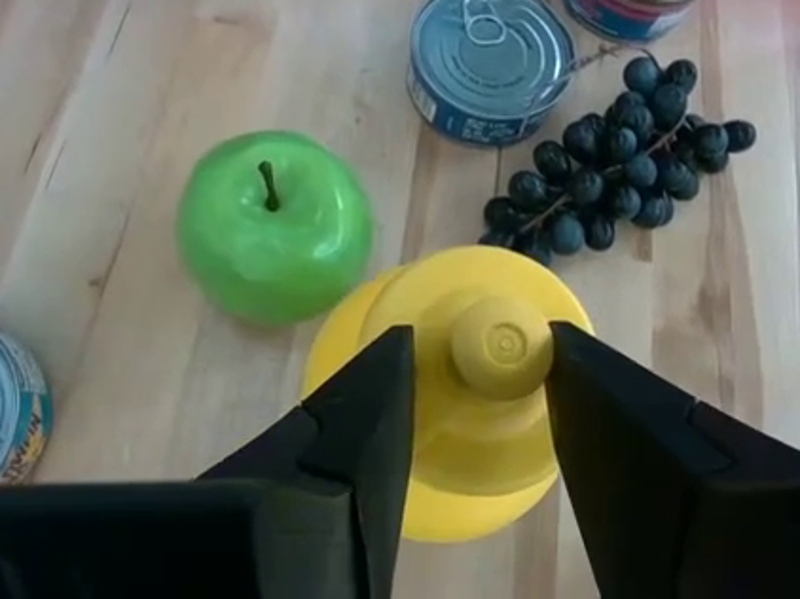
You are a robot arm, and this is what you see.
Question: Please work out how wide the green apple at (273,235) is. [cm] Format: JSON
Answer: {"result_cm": 7.6}

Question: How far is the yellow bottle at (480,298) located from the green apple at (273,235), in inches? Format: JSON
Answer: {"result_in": 5.5}

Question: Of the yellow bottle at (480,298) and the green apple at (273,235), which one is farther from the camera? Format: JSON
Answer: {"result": "green apple"}

